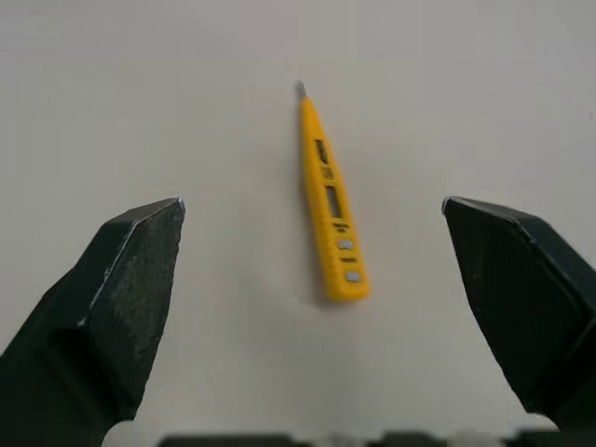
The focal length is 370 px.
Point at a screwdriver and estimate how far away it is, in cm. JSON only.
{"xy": [345, 272], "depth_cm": 15.0}
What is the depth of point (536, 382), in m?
0.065
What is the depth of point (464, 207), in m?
0.088
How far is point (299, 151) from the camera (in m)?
0.189
